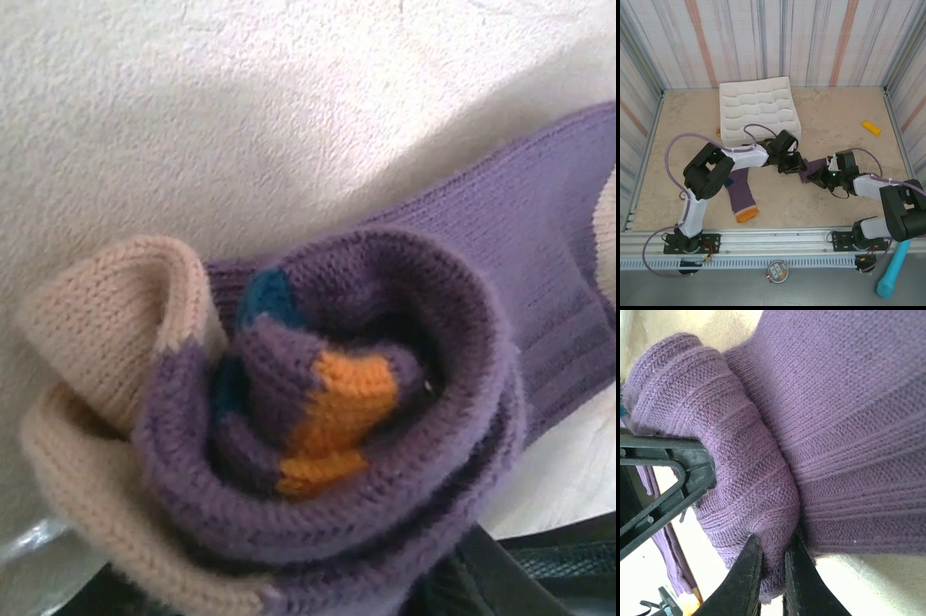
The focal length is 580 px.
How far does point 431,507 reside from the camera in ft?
0.220

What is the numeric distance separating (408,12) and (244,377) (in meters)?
0.073

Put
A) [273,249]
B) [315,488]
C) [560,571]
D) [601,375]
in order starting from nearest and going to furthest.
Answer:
[315,488] < [273,249] < [560,571] < [601,375]

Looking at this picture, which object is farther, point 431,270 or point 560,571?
point 560,571

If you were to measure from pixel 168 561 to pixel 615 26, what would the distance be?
6.54 inches

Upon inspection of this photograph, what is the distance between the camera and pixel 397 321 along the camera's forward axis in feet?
0.273

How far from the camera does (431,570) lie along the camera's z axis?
6.8cm

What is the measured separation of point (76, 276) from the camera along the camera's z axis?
0.068 m

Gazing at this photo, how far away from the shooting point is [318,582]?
60mm

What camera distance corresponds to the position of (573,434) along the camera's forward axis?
210 millimetres

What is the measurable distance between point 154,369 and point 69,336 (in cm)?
1.1

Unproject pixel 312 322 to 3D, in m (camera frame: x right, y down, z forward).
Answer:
(0.001, 0.002, 0.082)

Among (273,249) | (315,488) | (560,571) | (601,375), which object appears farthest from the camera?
(601,375)

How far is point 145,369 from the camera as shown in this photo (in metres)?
0.070

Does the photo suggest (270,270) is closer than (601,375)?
Yes

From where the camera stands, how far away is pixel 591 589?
11.2 centimetres

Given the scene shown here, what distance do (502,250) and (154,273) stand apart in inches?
3.11

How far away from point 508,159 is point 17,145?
93 millimetres

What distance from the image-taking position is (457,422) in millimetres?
68

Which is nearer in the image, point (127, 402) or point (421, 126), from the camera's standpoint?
point (127, 402)

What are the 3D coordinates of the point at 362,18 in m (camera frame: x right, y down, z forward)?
(0.009, -0.048, 0.096)

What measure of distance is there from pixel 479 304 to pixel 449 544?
1.15 inches

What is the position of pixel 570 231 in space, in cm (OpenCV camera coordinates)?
(6.3, -1.8, 14.0)
